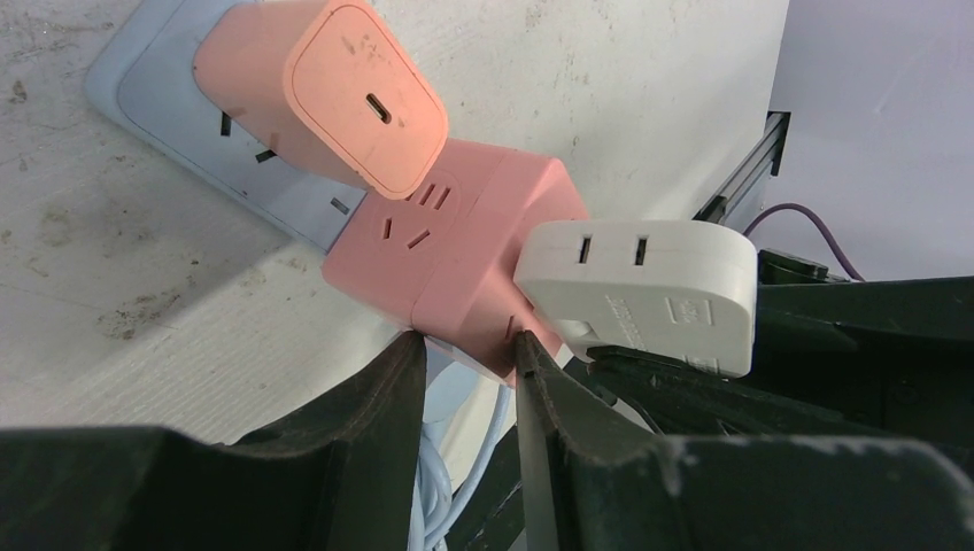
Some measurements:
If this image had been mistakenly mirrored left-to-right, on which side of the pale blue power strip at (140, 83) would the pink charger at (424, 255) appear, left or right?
Left
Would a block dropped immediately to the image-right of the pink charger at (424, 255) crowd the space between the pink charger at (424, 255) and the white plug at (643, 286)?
Yes
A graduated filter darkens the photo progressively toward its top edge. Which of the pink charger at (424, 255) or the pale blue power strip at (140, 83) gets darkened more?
The pale blue power strip
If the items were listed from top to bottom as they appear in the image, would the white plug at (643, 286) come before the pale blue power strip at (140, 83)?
No
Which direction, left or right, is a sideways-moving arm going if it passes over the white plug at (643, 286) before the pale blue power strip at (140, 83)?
Left
